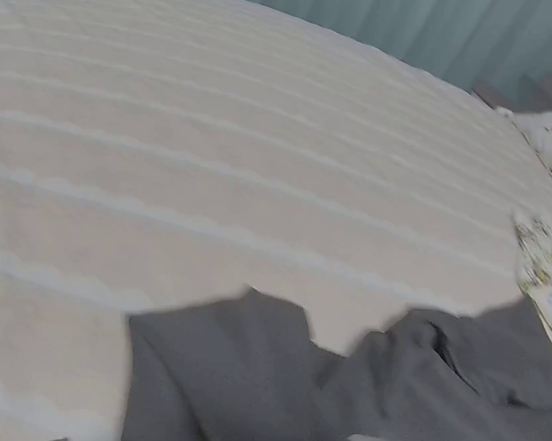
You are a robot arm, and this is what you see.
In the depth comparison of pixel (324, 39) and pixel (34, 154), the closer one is pixel (34, 154).
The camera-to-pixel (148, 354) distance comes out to 0.162 m.
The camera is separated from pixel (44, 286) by 0.168 m.
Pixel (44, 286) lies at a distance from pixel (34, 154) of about 0.132 m.
